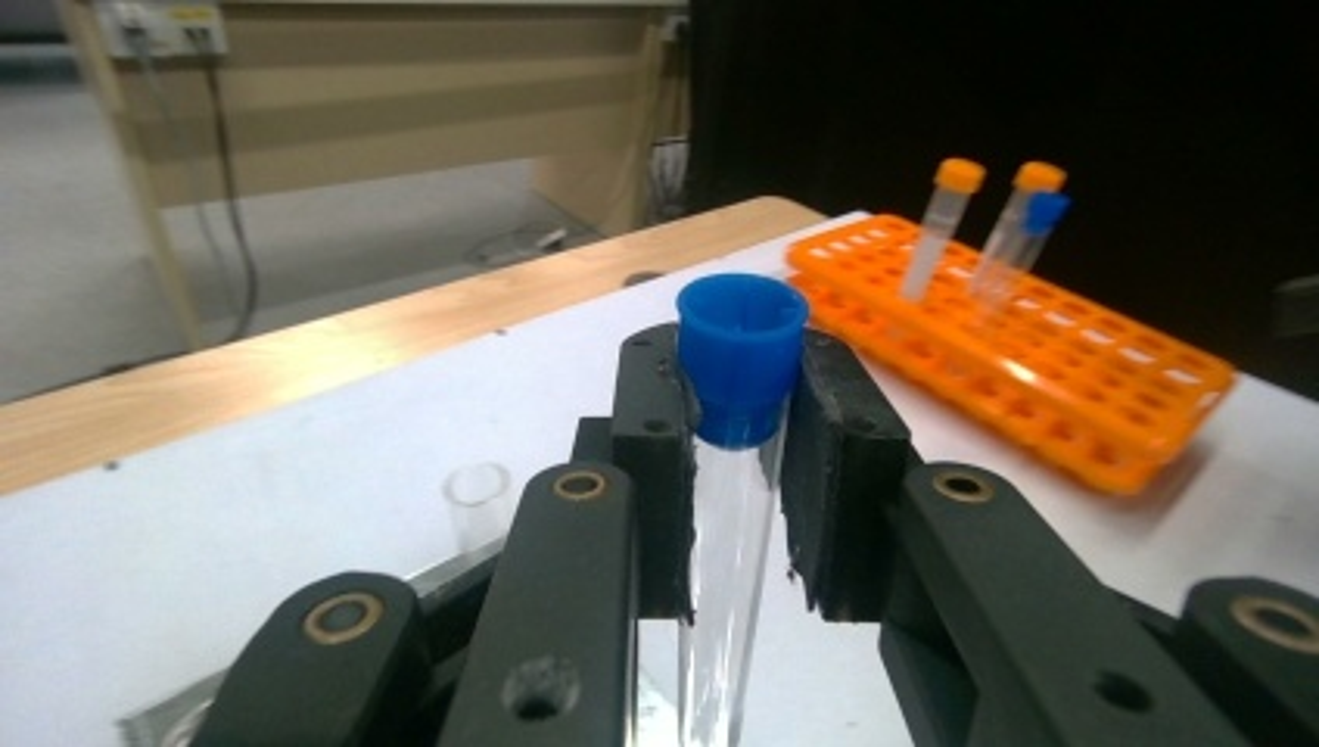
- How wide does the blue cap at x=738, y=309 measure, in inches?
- 0.6 inches
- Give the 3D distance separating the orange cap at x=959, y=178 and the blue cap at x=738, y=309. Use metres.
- 0.305 metres
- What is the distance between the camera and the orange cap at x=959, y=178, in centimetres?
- 35.5 centimetres
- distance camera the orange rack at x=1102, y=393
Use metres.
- 0.343 metres
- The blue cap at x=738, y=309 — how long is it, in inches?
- 1.0 inches
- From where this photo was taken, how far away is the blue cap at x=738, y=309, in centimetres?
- 10.4 centimetres
